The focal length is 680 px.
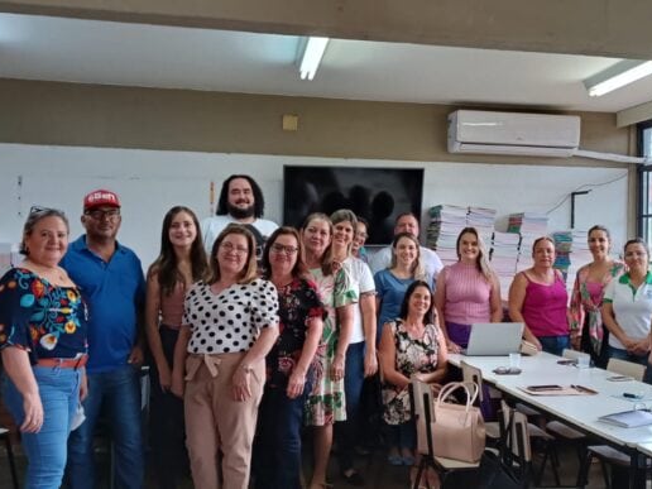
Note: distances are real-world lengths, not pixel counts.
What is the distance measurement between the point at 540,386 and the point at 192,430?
179 centimetres

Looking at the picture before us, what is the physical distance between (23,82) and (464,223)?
4253 millimetres

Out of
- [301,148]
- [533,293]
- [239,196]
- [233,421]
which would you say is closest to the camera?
[233,421]

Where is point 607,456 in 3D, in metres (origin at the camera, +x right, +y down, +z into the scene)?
(1.35, 1.02, 3.18)

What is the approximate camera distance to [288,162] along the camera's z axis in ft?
21.7

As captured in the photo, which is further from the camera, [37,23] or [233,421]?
[37,23]

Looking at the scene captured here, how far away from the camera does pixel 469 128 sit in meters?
6.61

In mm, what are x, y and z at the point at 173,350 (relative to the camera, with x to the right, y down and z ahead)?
(-748, 526, 3448)

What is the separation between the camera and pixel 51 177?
630cm

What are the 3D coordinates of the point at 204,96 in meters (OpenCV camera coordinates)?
(-1.14, -1.39, 6.53)

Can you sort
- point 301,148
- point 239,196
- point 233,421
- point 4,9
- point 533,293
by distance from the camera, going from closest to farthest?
point 4,9, point 233,421, point 239,196, point 533,293, point 301,148

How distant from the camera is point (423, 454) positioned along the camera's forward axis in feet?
11.0

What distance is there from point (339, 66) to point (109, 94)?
224cm

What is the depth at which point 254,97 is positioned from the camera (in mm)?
6590

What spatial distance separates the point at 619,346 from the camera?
4582mm

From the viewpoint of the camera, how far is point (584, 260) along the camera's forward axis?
22.5 ft

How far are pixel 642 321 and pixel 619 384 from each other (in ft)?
3.54

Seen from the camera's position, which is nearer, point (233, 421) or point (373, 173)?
point (233, 421)

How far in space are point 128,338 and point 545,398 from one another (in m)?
2.02

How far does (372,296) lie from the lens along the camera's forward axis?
13.5ft

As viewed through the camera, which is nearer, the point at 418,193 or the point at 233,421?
the point at 233,421

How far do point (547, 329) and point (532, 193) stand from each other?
249 cm

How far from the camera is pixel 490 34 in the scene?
268 centimetres
